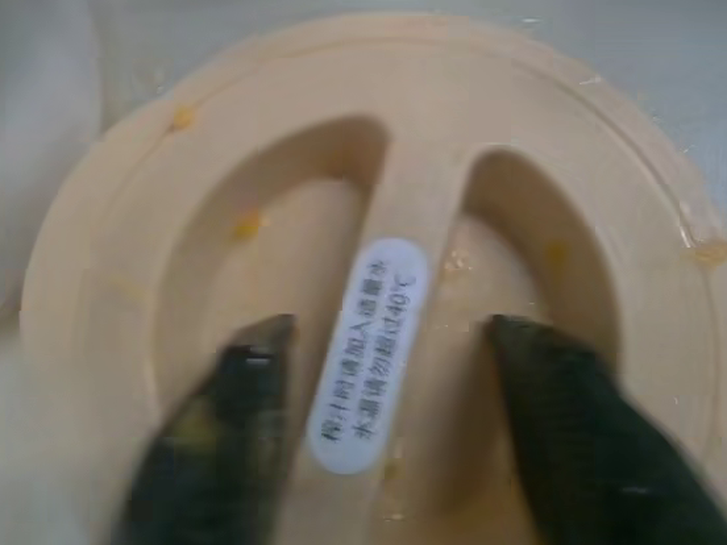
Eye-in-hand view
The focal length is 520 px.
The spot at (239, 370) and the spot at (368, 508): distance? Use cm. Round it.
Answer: 3 centimeters.
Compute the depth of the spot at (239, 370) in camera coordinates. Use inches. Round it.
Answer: 4 inches.
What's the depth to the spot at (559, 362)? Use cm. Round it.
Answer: 9 centimeters.
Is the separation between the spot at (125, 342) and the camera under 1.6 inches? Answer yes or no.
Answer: No.
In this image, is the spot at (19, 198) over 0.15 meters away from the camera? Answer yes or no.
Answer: No.
